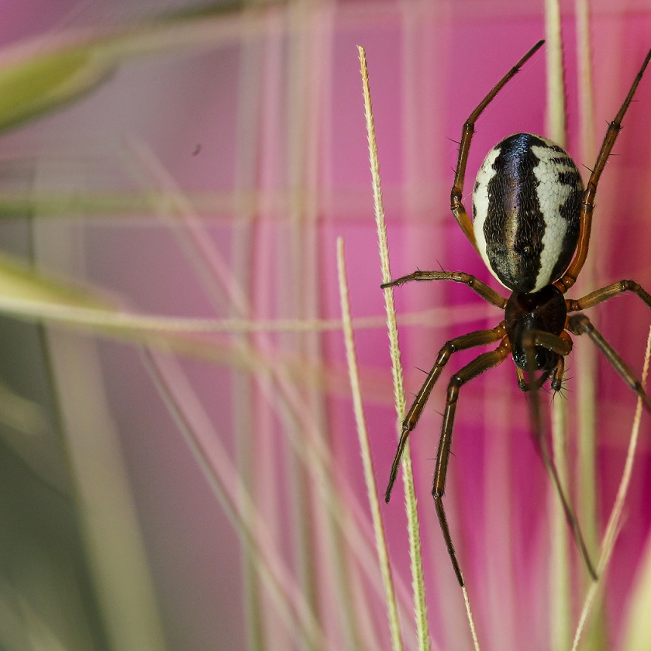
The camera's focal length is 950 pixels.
What's the depth to the spider in mm?
Answer:
28 millimeters
Please tell me the depth of point (86, 9) as seen from the camera. [mm]
Answer:
33 millimeters
Work out how far point (513, 417) is from the camera's viewpoint. [mm]
Answer:
31 millimeters
Range to point (401, 89) in mm?
Answer:
32 millimeters
Please report the distance between the lens and point (410, 253). [mm]
Answer:
31 millimeters
Not the pixel distance, the real one: how far is point (401, 89) from the spider near (534, 273) in mm?
Answer:
8 millimeters
What distance separates point (86, 9) from point (410, 253) in mm?
Answer:
14 millimeters
